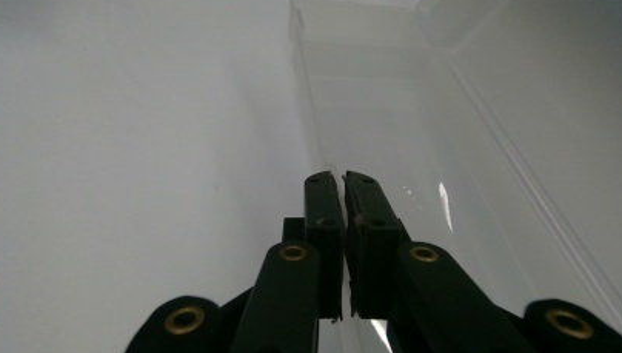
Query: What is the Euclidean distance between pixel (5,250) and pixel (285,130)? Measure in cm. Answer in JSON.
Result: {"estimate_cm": 15.0}
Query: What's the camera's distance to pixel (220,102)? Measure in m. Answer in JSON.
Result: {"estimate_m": 0.208}
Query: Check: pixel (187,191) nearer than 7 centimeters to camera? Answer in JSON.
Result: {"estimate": false}
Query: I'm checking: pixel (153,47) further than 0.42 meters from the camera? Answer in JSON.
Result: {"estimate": false}
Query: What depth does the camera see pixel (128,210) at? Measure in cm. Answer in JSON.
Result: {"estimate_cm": 16.7}
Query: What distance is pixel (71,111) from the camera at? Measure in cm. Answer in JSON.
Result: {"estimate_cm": 18.7}
